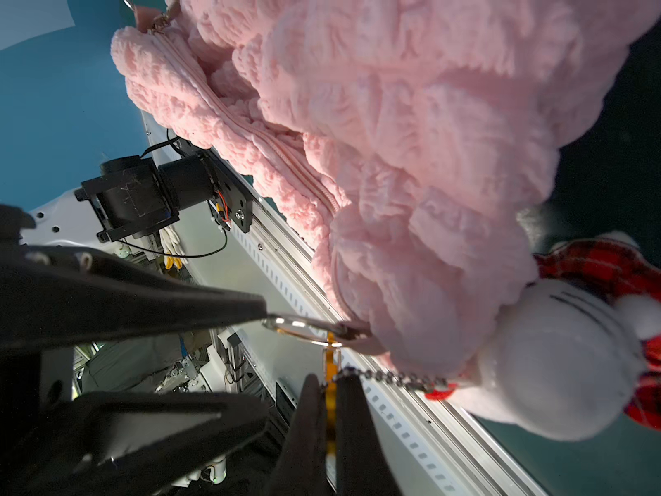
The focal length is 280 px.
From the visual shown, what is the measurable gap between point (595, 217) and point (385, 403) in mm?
257

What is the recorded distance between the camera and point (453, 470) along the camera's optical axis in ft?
0.90

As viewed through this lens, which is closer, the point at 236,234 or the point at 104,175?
the point at 104,175

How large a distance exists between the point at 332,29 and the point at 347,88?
17 millimetres

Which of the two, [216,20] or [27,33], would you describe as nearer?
[216,20]

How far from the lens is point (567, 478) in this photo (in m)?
0.19

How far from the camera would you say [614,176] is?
117mm

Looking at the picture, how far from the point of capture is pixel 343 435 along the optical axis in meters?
0.07

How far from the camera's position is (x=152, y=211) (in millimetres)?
325

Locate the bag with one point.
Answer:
(393, 128)

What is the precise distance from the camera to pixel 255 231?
1.238 ft

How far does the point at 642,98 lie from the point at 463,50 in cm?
8.5

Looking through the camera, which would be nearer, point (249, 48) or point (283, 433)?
point (249, 48)

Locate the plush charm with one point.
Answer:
(555, 369)

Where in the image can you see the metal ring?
(291,319)

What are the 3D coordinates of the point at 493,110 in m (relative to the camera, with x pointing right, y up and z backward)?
(0.038, 0.030, -0.067)

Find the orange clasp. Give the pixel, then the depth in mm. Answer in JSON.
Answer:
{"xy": [331, 356], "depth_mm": 98}

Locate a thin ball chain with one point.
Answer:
(388, 377)

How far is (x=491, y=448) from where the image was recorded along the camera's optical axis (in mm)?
229

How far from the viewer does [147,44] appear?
17.1cm

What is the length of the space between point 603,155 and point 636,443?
14.1cm

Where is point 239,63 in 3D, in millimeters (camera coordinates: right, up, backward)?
(-48, 90, -139)
